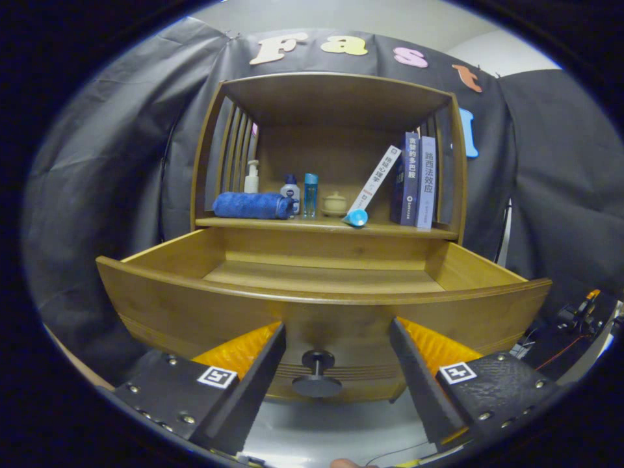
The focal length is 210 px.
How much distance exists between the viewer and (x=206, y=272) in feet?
1.326

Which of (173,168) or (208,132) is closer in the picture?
(208,132)

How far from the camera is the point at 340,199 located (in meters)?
0.605

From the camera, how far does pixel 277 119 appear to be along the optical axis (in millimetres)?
616

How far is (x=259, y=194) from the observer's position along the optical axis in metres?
0.451

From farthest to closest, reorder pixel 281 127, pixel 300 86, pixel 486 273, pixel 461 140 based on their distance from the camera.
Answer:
pixel 281 127 → pixel 300 86 → pixel 461 140 → pixel 486 273

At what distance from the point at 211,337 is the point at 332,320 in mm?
109

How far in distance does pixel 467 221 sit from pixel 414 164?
0.523 meters

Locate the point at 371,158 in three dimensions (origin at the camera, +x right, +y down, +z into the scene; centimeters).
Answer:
(19.8, -30.5, 67.6)

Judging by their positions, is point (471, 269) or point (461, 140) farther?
point (461, 140)

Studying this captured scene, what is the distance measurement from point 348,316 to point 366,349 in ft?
0.136

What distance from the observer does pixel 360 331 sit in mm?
136

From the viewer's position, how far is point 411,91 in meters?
0.346

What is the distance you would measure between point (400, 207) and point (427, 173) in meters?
0.120

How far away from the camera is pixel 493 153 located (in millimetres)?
668

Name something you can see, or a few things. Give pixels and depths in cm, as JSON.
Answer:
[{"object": "wooden cabinet", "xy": [333, 97], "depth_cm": 44.6}]

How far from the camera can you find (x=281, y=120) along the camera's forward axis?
62.1 centimetres

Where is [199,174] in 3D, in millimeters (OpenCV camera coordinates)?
(-235, -141, 380)
